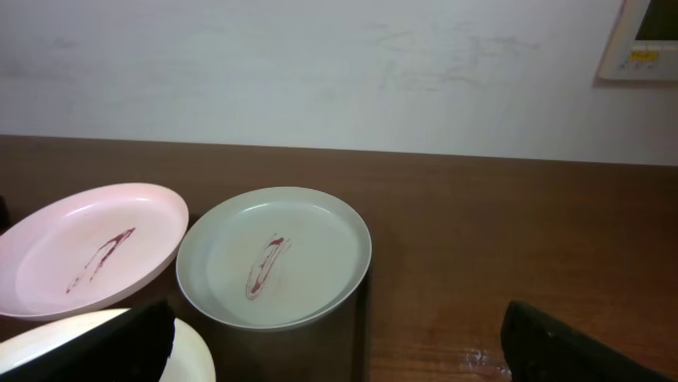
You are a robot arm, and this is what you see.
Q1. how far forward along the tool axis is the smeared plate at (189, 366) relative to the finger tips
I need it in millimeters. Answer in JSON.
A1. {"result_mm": 97}

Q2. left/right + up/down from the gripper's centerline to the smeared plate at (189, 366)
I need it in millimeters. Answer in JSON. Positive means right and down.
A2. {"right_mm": -106, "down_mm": 146}

